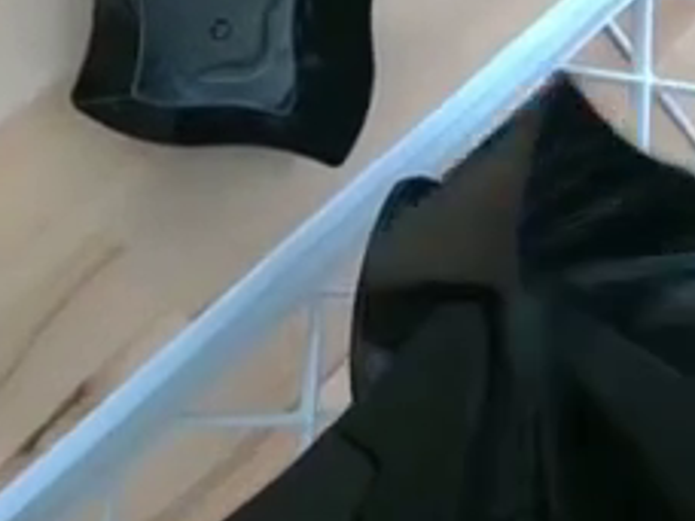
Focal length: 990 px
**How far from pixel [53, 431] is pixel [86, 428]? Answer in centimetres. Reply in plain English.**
About 16.2 centimeters apart.

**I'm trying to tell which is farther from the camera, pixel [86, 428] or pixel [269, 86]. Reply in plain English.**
Looks like pixel [269, 86].

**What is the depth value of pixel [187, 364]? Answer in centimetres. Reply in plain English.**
17.3 centimeters.

